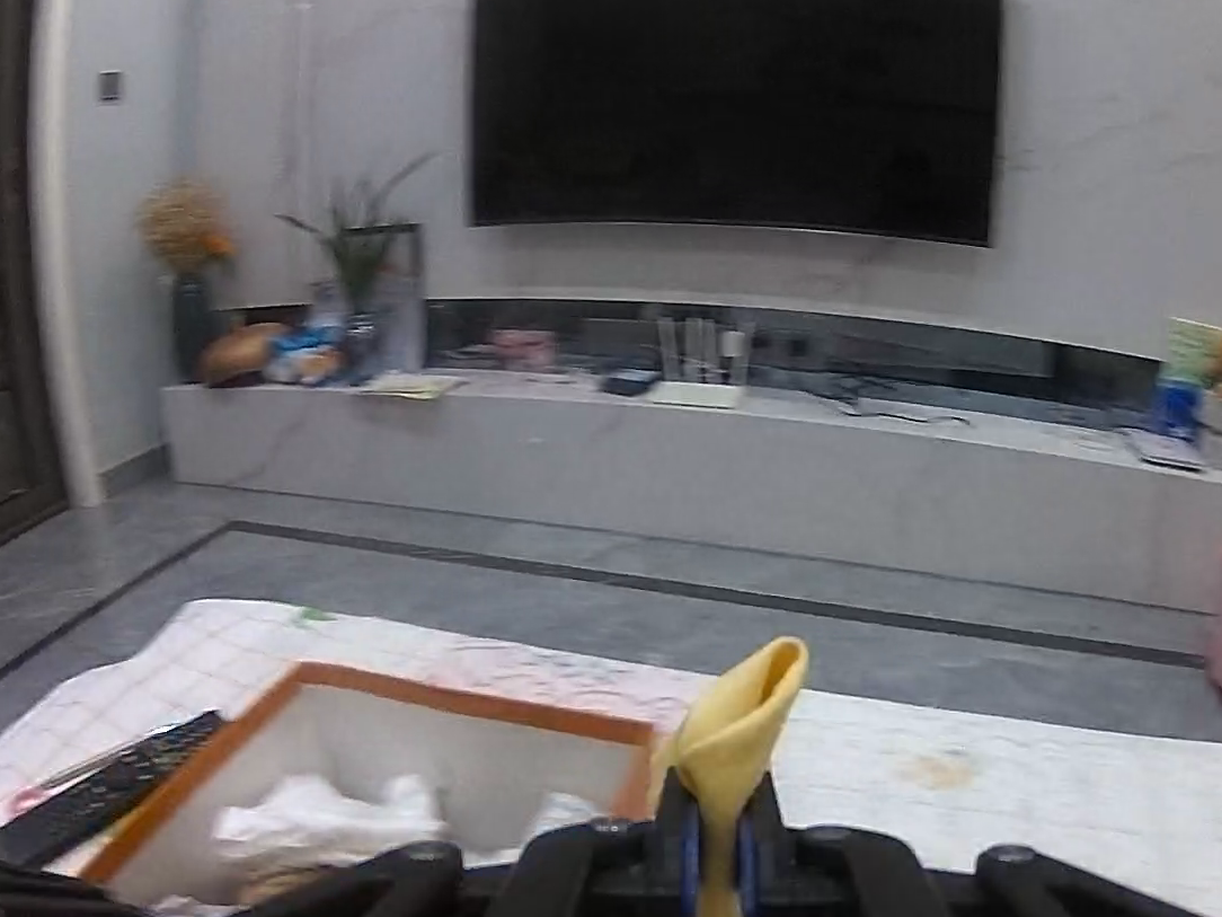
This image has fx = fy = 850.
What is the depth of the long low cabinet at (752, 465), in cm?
178.9
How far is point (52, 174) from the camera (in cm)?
149.7
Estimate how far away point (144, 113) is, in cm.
170.5
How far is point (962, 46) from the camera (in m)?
1.366
